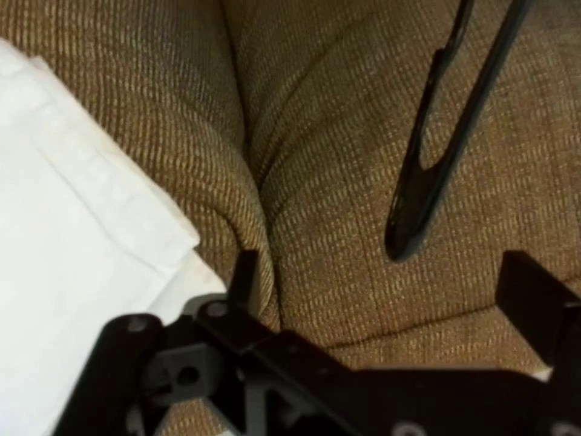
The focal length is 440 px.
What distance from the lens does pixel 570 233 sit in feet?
0.912

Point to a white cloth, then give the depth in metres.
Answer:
(24,243), 0.197 metres

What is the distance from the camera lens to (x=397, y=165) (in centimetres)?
26.8

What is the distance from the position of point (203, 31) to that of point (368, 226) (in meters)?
0.194

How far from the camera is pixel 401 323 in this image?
0.273 metres

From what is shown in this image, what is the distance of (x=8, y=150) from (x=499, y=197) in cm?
26.1

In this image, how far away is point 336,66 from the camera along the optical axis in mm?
303

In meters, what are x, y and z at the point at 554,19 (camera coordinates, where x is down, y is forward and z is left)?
(-0.130, 0.289, -0.172)

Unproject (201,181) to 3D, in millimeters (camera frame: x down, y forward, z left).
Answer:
(-20, 243, 48)

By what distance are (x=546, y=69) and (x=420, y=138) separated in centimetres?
11.4

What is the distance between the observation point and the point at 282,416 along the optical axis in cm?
10.2

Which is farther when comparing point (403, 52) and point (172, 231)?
point (403, 52)

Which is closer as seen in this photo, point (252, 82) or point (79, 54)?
point (79, 54)

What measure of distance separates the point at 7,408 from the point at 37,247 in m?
0.073

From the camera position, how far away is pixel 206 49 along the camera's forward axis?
32.5 cm

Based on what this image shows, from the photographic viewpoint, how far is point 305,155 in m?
0.293

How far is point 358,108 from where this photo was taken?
0.288 m
